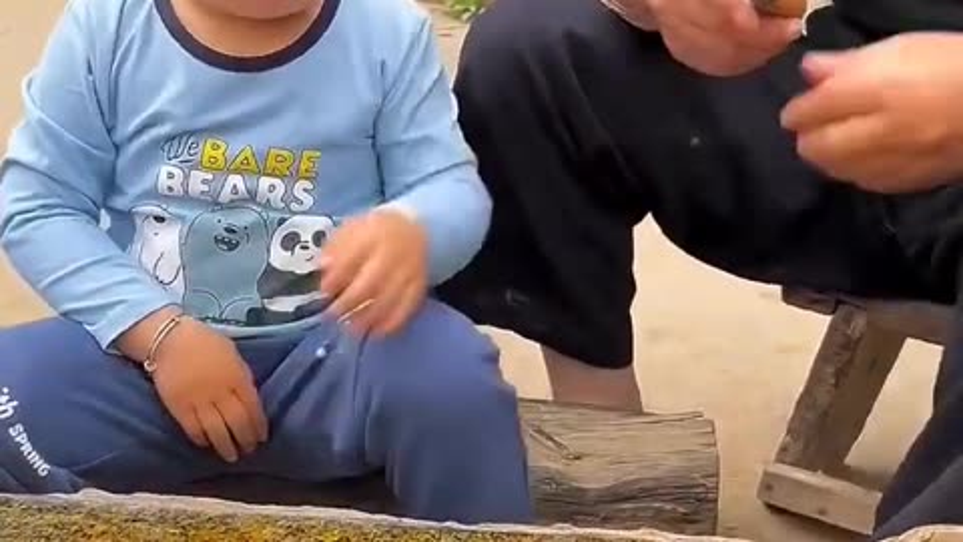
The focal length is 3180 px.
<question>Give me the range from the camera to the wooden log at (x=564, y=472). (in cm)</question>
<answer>254.3 cm</answer>
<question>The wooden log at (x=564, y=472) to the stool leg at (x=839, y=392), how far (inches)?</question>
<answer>19.3 in</answer>
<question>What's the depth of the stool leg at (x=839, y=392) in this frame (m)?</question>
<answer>2.951 m</answer>
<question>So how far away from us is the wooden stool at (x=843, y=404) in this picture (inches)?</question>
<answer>116.8 in</answer>
